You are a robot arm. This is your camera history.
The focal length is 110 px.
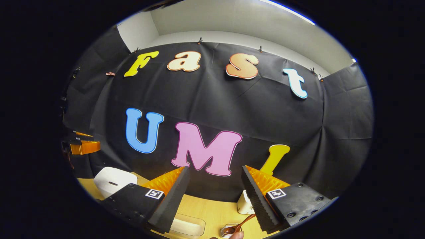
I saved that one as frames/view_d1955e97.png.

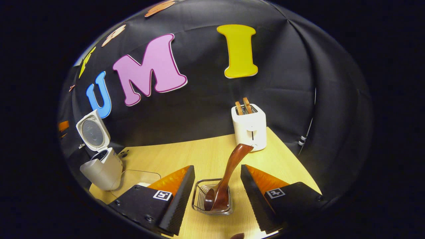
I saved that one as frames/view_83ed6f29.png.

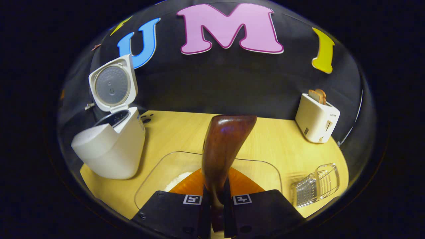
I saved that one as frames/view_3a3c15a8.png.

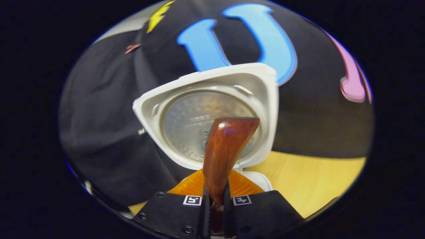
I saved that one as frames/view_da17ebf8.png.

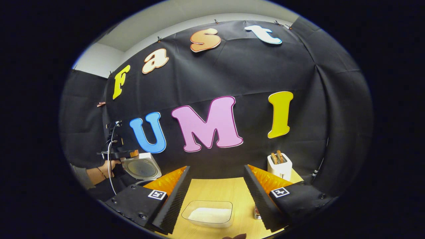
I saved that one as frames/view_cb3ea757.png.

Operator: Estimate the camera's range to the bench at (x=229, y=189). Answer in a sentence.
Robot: The estimated depth of the bench at (x=229, y=189) from the camera is 22.2 inches.
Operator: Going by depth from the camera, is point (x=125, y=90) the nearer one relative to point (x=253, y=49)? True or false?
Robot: False
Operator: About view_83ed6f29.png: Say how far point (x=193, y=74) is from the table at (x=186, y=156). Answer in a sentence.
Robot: Point (x=193, y=74) and the table at (x=186, y=156) sit about 16.7 inches from each other.
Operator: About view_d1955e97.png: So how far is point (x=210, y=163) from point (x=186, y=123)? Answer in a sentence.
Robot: Point (x=186, y=123) lies at a distance from point (x=210, y=163) of about 10.8 inches.
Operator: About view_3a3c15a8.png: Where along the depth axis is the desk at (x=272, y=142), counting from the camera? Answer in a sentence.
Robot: The desk at (x=272, y=142) lies at roughly 13.3 inches from the camera.
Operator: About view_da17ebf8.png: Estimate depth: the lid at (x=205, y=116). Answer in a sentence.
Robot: The lid at (x=205, y=116) sits 6.2 inches from the camera.
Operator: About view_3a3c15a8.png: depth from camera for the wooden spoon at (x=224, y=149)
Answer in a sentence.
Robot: Along the camera's viewing axis, the wooden spoon at (x=224, y=149) is 2.9 inches out.
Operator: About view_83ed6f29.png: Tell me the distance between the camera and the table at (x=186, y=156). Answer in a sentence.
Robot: The z-distance from the camera to the table at (x=186, y=156) is 19.0 inches.
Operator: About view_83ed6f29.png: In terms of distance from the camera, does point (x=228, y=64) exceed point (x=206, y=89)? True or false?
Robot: False
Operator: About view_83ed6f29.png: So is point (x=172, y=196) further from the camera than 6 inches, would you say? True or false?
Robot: False
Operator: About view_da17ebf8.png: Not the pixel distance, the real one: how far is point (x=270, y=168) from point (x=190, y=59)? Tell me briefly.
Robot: Straight-line distance, point (x=270, y=168) to point (x=190, y=59): 20.5 inches.
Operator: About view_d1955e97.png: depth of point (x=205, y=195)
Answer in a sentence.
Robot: From where the picture was taken, point (x=205, y=195) is about 23.7 inches away.
